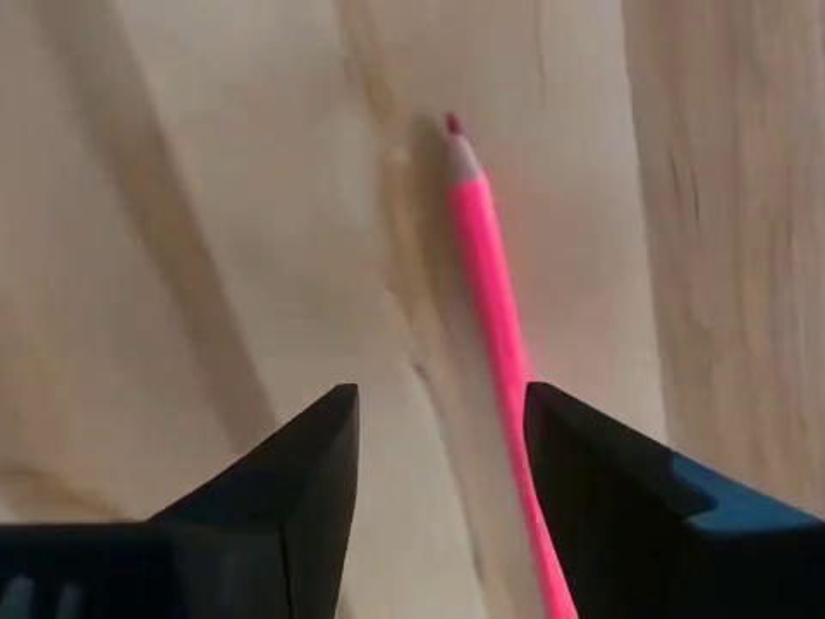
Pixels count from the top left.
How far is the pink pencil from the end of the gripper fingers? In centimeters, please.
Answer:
About 4.2 centimetres.
